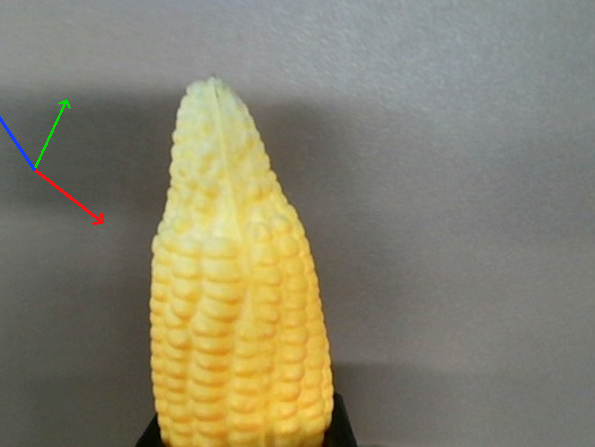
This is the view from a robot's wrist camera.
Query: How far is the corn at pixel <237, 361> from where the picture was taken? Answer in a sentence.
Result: The depth is 114 millimetres.
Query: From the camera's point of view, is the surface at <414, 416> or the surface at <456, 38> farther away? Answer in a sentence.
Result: The surface at <414, 416> sits farther back.
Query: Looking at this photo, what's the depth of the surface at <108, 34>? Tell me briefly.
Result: Around 133 millimetres.
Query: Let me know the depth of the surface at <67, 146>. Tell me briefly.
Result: Close to 139 millimetres.
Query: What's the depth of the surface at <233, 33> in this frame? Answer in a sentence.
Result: That's 135 millimetres.
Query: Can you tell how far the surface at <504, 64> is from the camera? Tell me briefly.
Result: Roughly 140 millimetres from the viewpoint.
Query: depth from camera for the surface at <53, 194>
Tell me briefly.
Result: 142 millimetres from the camera.
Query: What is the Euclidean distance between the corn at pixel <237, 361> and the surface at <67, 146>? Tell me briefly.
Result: About 74 millimetres apart.
